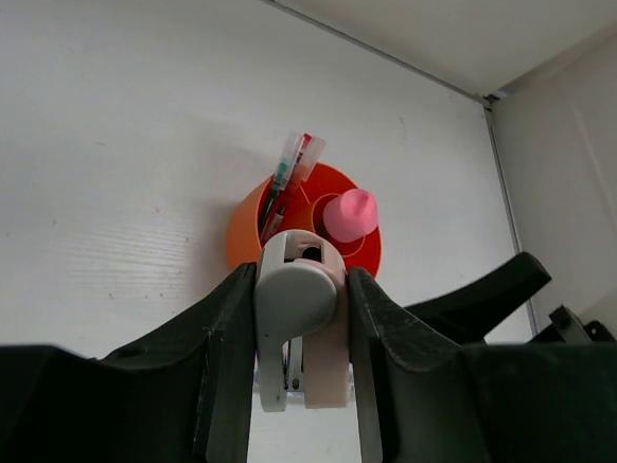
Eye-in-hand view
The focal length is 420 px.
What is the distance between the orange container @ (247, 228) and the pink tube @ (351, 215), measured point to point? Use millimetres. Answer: roughly 97 millimetres
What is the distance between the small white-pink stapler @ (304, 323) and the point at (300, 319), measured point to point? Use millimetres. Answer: roughly 2 millimetres
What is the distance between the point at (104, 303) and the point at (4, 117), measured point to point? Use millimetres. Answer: roughly 183 millimetres
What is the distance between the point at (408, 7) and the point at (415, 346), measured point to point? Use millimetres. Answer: roughly 676 millimetres
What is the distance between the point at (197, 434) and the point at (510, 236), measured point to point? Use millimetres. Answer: roughly 798 millimetres
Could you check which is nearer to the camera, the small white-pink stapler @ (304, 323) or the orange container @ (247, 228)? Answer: the small white-pink stapler
